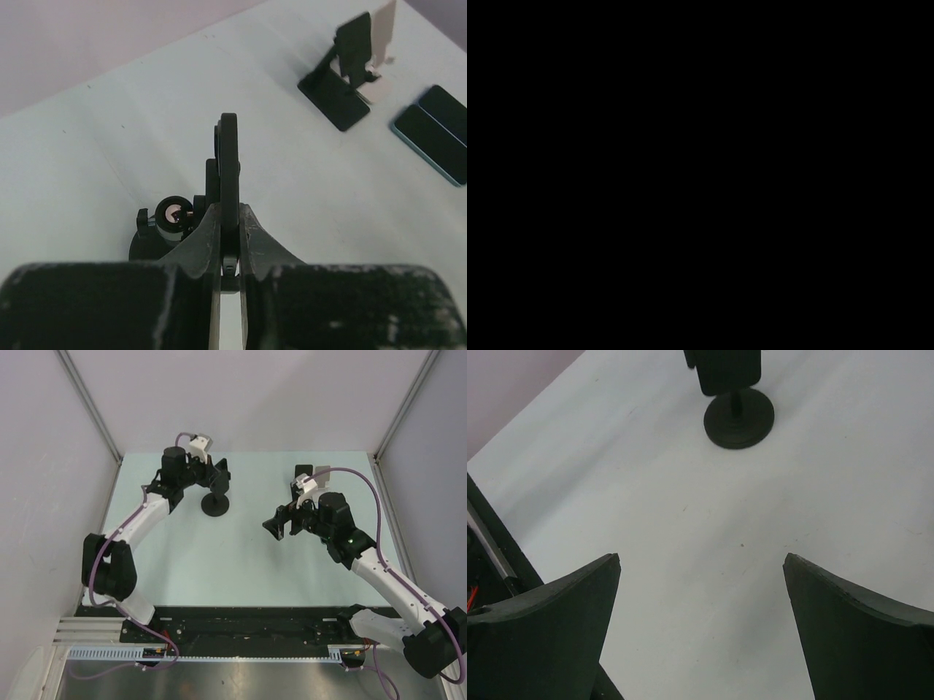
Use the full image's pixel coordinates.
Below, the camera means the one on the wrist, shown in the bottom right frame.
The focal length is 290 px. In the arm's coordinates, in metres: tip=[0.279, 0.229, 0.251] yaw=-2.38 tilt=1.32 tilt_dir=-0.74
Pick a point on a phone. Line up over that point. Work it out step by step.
Phone: pixel (730, 370)
Spot straight below the gripper: (749, 614)
Gap right in the picture ≈ 0.010 m (measured in the arm's xy plane; from this camera angle, the point appears left of the landing spot)
Gap up in the picture ≈ 0.244 m
Picture right, in the arm's axes = (cos(yaw), sin(yaw)) = (cos(-2.38), sin(-2.38)) = (-0.724, -0.690)
Picture up, in the arm's axes = (-sin(yaw), cos(yaw)) = (0.690, -0.724)
Move = gap right × picture right + gap up × picture up = 0.010 × (-0.724, -0.690) + 0.244 × (0.690, -0.724) = (0.161, -0.184) m
Target = tip + move = (0.279, 0.229) + (0.161, -0.184) = (0.440, 0.045) m
Distance to move = √(0.161² + (-0.184)²) = 0.244 m
Lined up already (within 0.02 m)? 0.244 ≥ 0.02, so no
